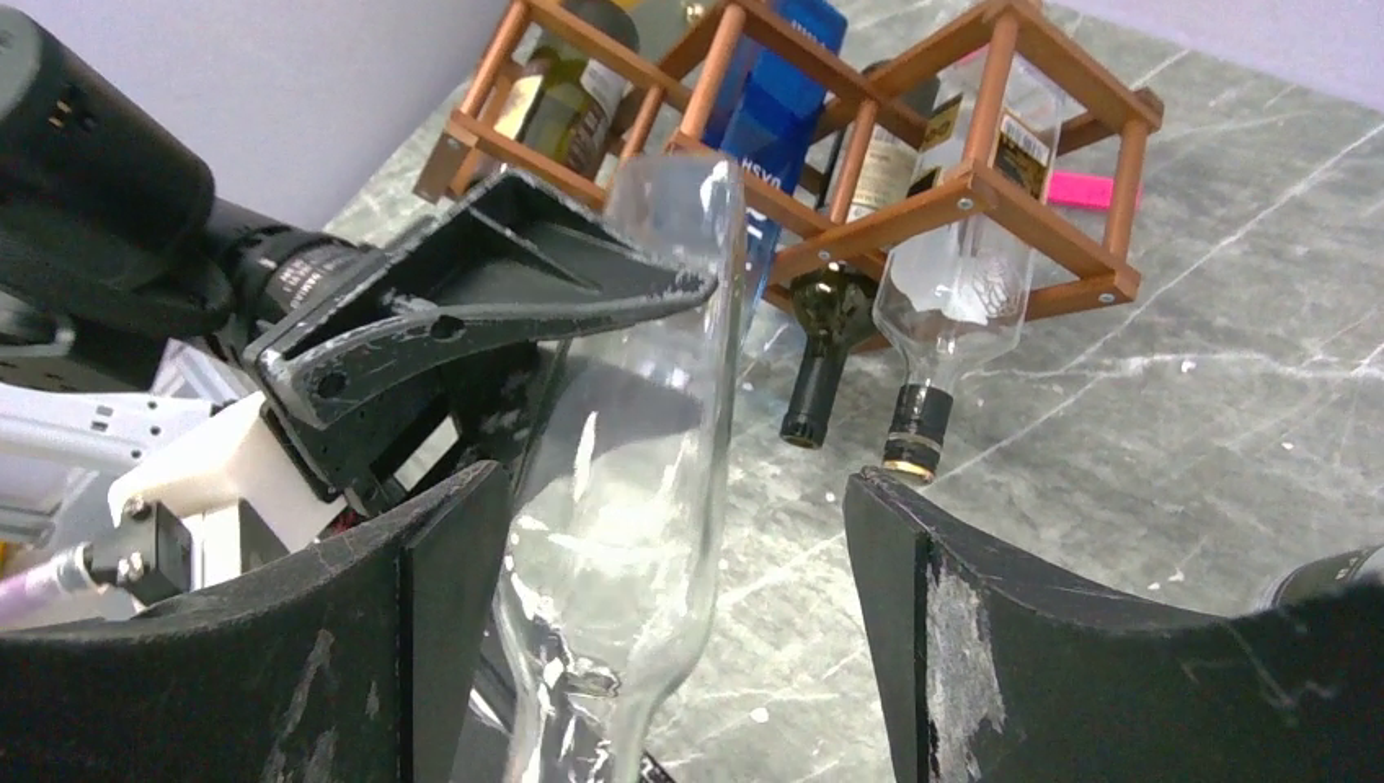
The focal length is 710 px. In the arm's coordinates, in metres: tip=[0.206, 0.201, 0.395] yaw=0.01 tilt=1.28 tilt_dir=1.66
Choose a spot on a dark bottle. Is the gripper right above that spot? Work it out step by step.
Dark bottle: pixel (825, 325)
Where the gripper would land: (836, 622)
Error right in the picture ≈ 0.013 m
Error up in the picture ≈ 0.184 m
Picture right, in the arm's axes = (cos(yaw), sin(yaw)) = (cos(0.01), sin(0.01)) = (1.000, 0.010)
Picture up, in the arm's axes = (-sin(yaw), cos(yaw)) = (-0.010, 1.000)
Move = error right · picture right + error up · picture up = 0.013 · (1.000, 0.010) + 0.184 · (-0.010, 1.000) = (0.011, 0.184) m
Goal = tip + move = (0.206, 0.201) + (0.011, 0.184) = (0.217, 0.385) m
Distance to move = √(0.011² + 0.184²) = 0.184 m
Lined up (within 0.02 m)? 0.184 ≥ 0.02, so no
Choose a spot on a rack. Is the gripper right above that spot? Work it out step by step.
Rack: pixel (963, 198)
Where the gripper would land: (836, 622)
Error right in the picture ≈ 0.092 m
Error up in the picture ≈ 0.172 m
Picture right, in the arm's axes = (cos(yaw), sin(yaw)) = (cos(0.01), sin(0.01)) = (1.000, 0.010)
Picture up, in the arm's axes = (-sin(yaw), cos(yaw)) = (-0.010, 1.000)
Move = error right · picture right + error up · picture up = 0.092 · (1.000, 0.010) + 0.172 · (-0.010, 1.000) = (0.090, 0.173) m
Goal = tip + move = (0.206, 0.201) + (0.090, 0.173) = (0.296, 0.374) m
Distance to move = √(0.090² + 0.173²) = 0.195 m
Lined up (within 0.02 m)? 0.195 ≥ 0.02, so no
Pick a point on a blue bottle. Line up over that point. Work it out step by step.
Blue bottle: pixel (784, 98)
Where the gripper would land: (836, 622)
Error right in the picture ≈ 0.001 m
Error up in the picture ≈ 0.322 m
Picture right, in the arm's axes = (cos(yaw), sin(yaw)) = (cos(0.01), sin(0.01)) = (1.000, 0.010)
Picture up, in the arm's axes = (-sin(yaw), cos(yaw)) = (-0.010, 1.000)
Move = error right · picture right + error up · picture up = 0.001 · (1.000, 0.010) + 0.322 · (-0.010, 1.000) = (-0.002, 0.322) m
Goal = tip + move = (0.206, 0.201) + (-0.002, 0.322) = (0.204, 0.523) m
Distance to move = √((-0.002)² + 0.322²) = 0.322 m
Lined up before the move (within 0.02 m)? 0.322 ≥ 0.02, so no
